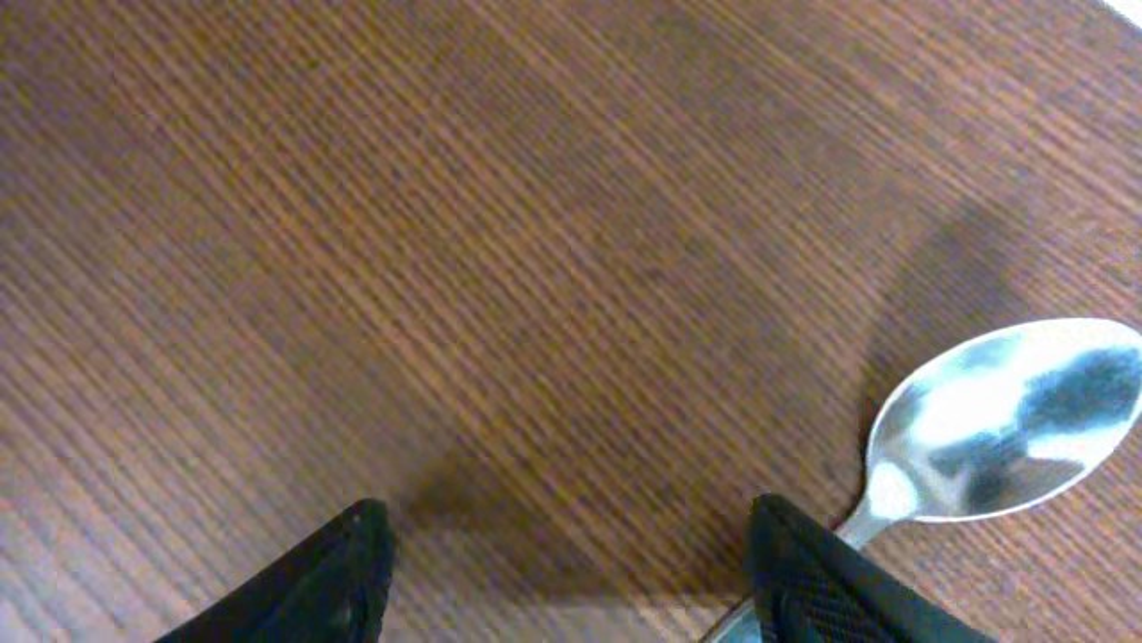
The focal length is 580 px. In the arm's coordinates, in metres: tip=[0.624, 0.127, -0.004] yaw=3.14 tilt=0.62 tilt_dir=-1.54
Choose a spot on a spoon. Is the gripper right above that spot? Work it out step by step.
Spoon: at (1009, 425)
Where the gripper would land: (567, 523)
Error right in the image ≈ 0.074 m
Error up in the image ≈ 0.017 m
Image right, in the arm's axes = (cos(yaw), sin(yaw)) = (cos(3.14), sin(3.14)) = (-1.000, 0.002)
Image up, in the arm's axes = (-sin(yaw), cos(yaw)) = (-0.002, -1.000)
Move = error right × image right + error up × image up = 0.074 × (-1.000, 0.002) + 0.017 × (-0.002, -1.000) = (-0.074, -0.017) m
Goal = tip + move = (0.624, 0.127) + (-0.074, -0.017) = (0.550, 0.110) m
Distance to move = √((-0.074)² + (-0.017)²) = 0.076 m
Lined up (within 0.02 m)? 0.076 ≥ 0.02, so no
